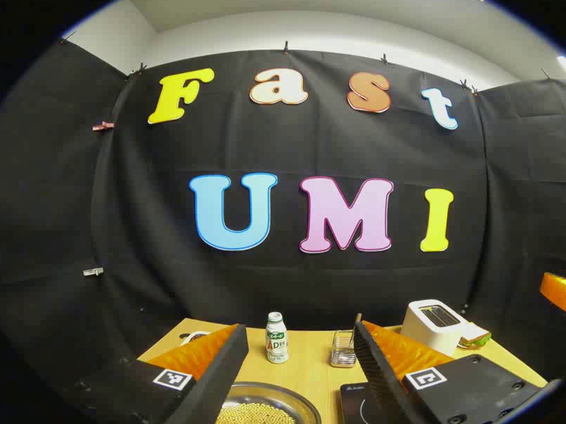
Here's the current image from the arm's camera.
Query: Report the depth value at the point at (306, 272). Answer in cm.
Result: Depth: 81.4 centimetres.
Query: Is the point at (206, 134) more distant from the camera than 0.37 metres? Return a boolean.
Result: true
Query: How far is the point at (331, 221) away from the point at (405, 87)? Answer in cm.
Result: Best guess: 82.7 centimetres.
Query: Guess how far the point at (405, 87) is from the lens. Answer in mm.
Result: Its depth is about 794 millimetres.
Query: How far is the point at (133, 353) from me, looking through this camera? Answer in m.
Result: 0.710 metres, roughly.
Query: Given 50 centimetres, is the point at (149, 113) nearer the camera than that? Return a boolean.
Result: false
